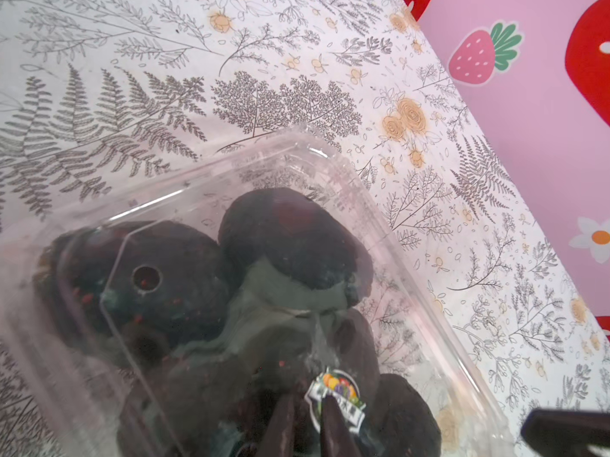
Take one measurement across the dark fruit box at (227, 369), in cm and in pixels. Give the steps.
Real size ≈ 24.8 cm
Edges: (55, 430), (427, 299)
Size in the image = √((427 − 55)² + (430 − 299)²) = 394 px
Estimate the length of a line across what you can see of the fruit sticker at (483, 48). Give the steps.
Real size ≈ 5.7 cm
Edges: (473, 32), (496, 70)
Size in the image = √((496 − 473)² + (70 − 32)²) = 44 px
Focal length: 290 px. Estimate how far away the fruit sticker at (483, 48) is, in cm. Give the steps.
Depth = focal length × real size ÷ size in the image = 290 × 5.7 ÷ 44 = 37.6 cm
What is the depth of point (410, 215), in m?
0.270
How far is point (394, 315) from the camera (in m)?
0.228
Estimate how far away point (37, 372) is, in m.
0.135
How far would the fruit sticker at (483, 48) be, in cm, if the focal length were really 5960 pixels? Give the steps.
Depth = focal length × real size ÷ size in the image = 5960 × 5.7 ÷ 44 = 772.1 cm
